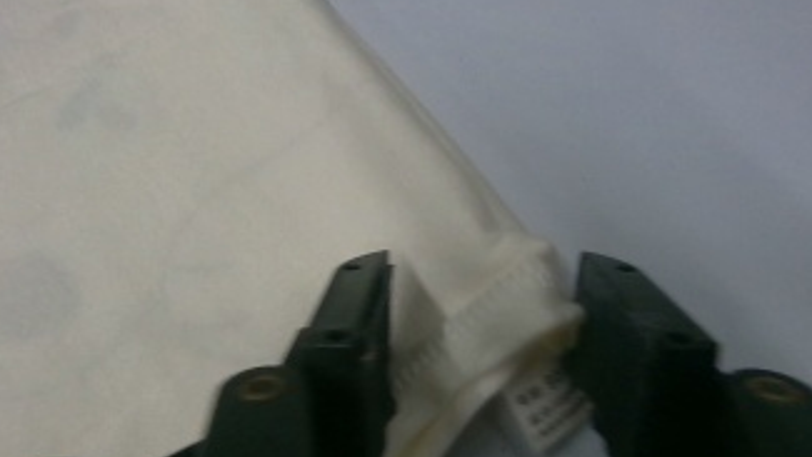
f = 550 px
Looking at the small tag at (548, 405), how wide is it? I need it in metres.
0.010 m
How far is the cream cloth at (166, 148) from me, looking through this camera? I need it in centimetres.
13.4 cm
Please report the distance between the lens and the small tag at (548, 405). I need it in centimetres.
8.5 cm
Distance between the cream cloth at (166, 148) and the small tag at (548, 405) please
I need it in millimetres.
110 mm
